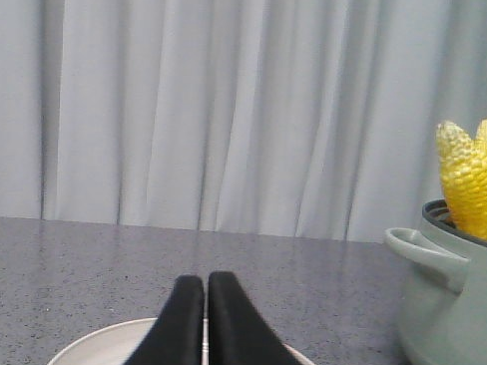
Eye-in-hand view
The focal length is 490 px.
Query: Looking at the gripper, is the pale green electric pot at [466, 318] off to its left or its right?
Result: right
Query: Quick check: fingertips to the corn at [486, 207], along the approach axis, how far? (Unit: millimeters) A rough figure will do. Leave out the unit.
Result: 202
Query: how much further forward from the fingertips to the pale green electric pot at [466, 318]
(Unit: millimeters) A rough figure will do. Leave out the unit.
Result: 170
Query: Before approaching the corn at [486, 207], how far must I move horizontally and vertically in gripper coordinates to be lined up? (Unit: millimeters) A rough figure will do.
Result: 192 right, then 67 down
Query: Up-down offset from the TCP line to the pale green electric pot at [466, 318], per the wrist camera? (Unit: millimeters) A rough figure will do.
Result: 132 down
